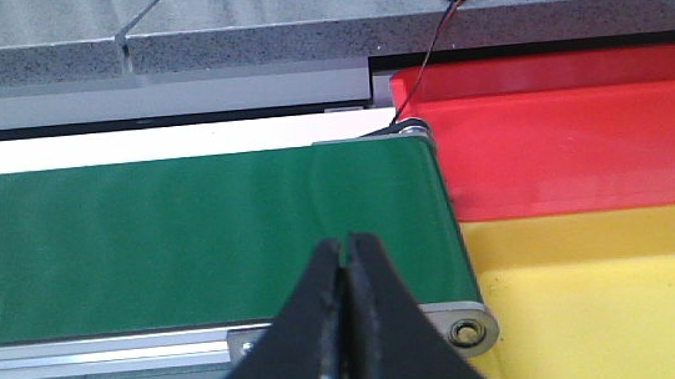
Of the green conveyor belt and the yellow tray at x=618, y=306, the one with less distance to the fingertips is the green conveyor belt.
